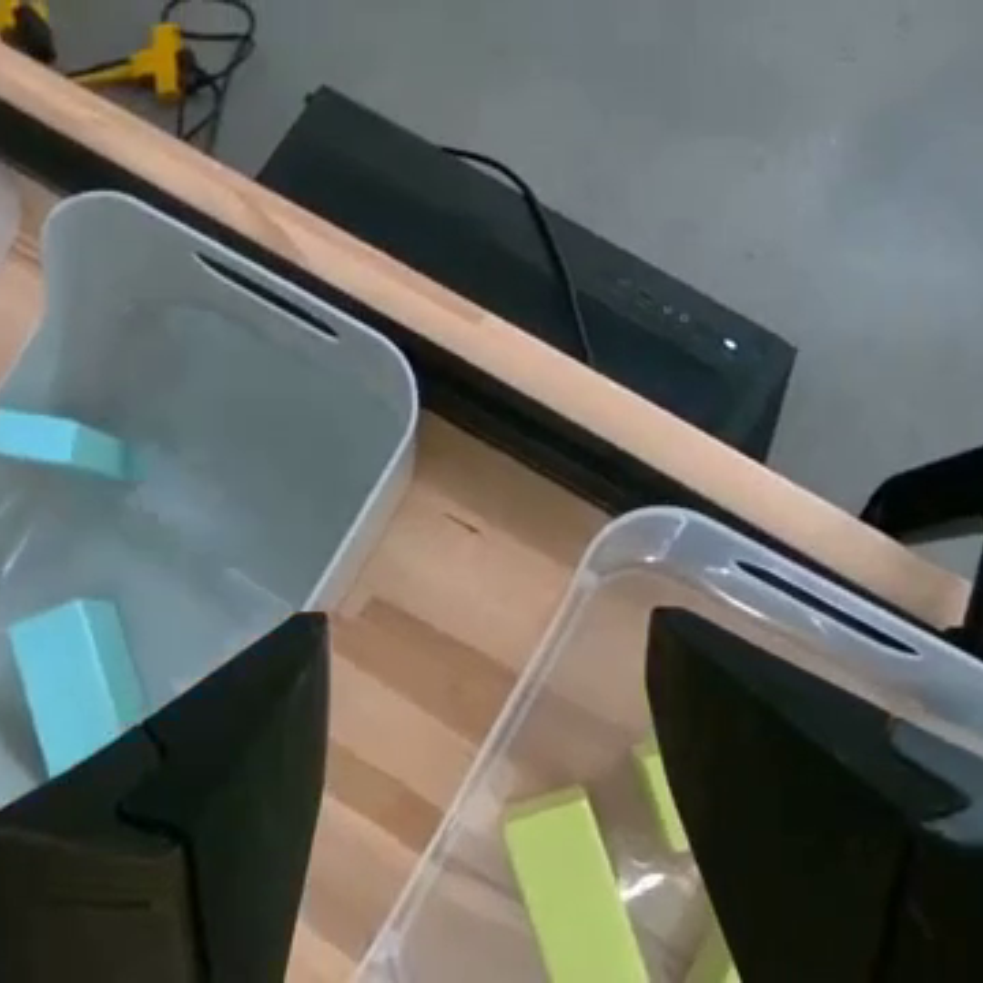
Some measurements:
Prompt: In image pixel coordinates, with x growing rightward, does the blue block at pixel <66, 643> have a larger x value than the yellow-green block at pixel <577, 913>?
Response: No.

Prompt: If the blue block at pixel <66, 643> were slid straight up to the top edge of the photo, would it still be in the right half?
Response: No.

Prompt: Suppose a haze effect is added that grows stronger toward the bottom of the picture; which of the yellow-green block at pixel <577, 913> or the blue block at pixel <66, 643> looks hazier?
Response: The yellow-green block.

